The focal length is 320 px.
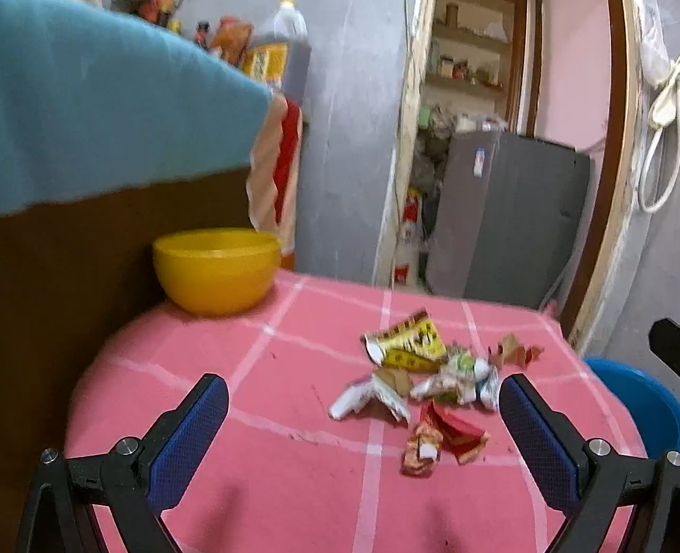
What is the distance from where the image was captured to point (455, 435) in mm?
172

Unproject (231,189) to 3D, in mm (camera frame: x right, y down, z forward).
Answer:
(-146, -116, 405)

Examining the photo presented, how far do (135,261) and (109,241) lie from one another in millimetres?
51

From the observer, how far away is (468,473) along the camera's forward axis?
0.161 meters

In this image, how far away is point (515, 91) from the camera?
5.139ft

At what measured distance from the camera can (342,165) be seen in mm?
719

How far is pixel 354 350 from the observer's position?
11.29 inches

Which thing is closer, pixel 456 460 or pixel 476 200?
pixel 456 460

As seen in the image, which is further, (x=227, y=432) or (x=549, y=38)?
(x=549, y=38)

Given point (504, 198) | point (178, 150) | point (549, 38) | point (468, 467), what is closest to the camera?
point (468, 467)

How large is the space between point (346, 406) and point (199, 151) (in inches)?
10.53

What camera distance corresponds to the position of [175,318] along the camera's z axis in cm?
27.3

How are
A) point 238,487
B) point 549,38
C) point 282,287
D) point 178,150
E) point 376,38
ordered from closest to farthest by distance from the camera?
point 238,487, point 178,150, point 282,287, point 376,38, point 549,38

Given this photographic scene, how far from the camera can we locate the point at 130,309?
0.842ft

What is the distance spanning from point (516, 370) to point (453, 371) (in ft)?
0.317

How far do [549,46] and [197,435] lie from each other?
2.178m

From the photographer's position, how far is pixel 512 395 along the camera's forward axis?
9.1cm

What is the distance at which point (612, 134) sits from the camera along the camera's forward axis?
26.85 inches

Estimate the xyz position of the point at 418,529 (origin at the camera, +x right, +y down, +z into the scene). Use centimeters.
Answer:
(3.8, 13.1, 12.6)

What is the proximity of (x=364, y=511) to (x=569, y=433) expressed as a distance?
0.120m

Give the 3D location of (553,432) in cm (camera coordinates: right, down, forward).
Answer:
(5.7, 4.2, 6.5)

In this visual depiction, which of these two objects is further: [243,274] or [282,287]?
[282,287]

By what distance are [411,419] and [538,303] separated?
1.277m
